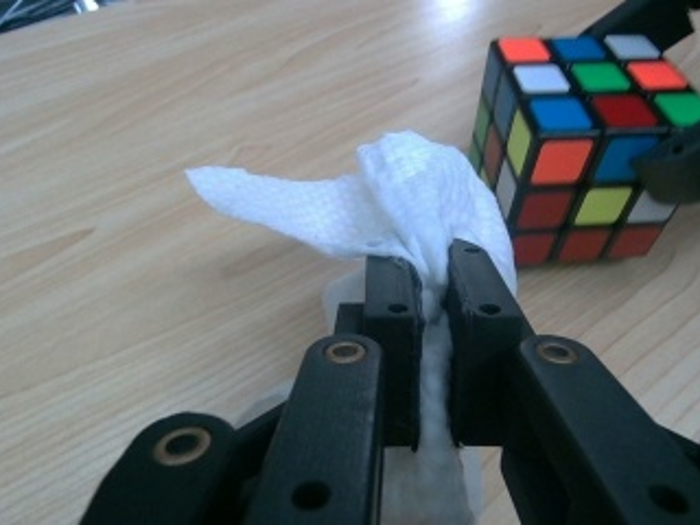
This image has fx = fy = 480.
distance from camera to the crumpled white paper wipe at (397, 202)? About 4.0 inches from the camera.
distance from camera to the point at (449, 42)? About 11.0 inches from the camera.
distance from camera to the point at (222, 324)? About 6.8 inches from the camera.
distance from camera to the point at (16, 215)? About 8.3 inches from the camera.
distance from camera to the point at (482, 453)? About 5.4 inches from the camera.
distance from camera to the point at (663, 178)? About 5.1 inches from the camera.
